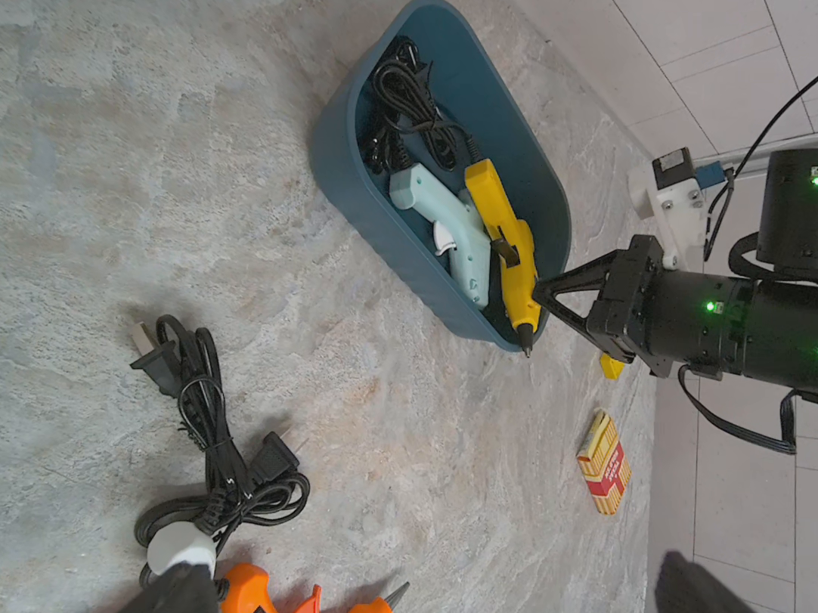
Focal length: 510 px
> The yellow gun is on the left or the right of the end effector?
(A) right
(B) left
(A) right
> Distance of the yellow gun from the lens?
(A) 436 mm
(B) 229 mm
(A) 436 mm
